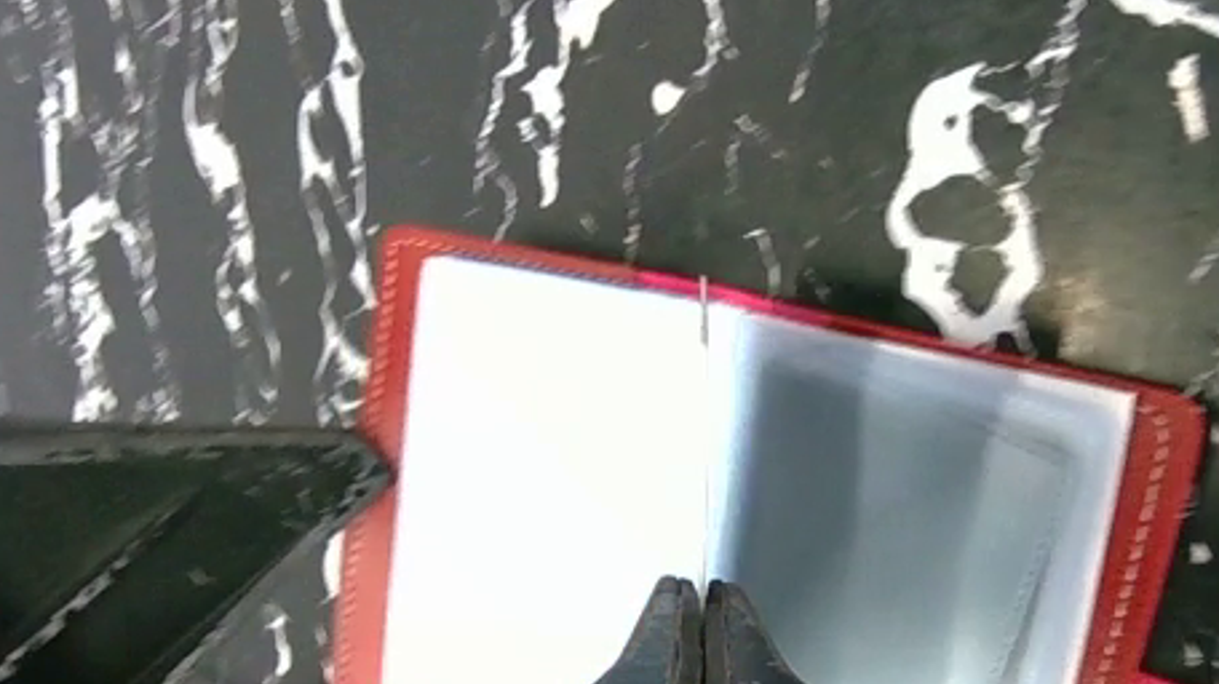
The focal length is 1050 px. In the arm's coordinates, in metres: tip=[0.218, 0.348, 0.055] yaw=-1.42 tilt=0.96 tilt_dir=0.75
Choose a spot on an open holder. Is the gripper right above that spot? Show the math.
Open holder: at (920, 533)
Where the gripper would land: (833, 571)
Error right in the image ≈ 0.014 m
Error up in the image ≈ 0.008 m
Image right, in the arm's axes = (cos(yaw), sin(yaw)) = (cos(-1.42), sin(-1.42)) = (0.150, -0.989)
Image up, in the arm's axes = (-sin(yaw), cos(yaw)) = (0.989, 0.150)
Move = error right × image right + error up × image up = 0.014 × (0.150, -0.989) + 0.008 × (0.989, 0.150) = (0.010, -0.013) m
Goal = tip + move = (0.218, 0.348) + (0.010, -0.013) = (0.228, 0.335) m
Distance to move = √(0.010² + (-0.013)²) = 0.016 m
Lined up (within 0.02 m)? 0.016 < 0.02, so yes
